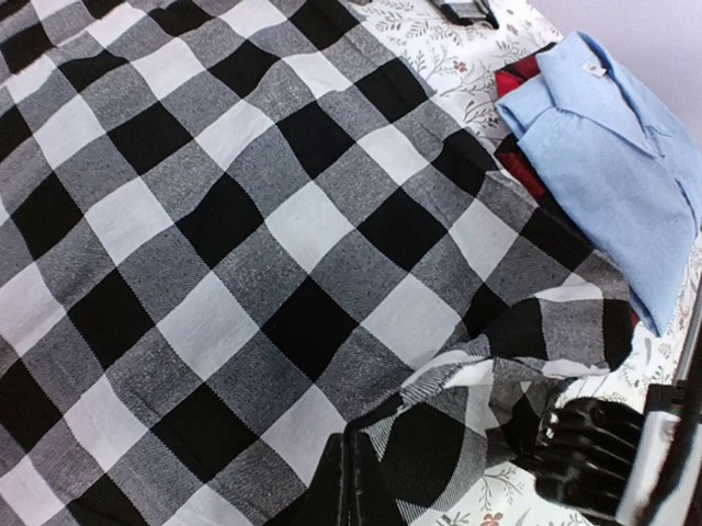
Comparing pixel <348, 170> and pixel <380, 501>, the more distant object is pixel <348, 170>.
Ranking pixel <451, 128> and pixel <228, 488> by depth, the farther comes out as pixel <451, 128>.
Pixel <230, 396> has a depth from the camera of 171 millimeters.
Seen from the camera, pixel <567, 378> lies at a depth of 149 millimeters.
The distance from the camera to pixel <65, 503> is 130 millimeters.
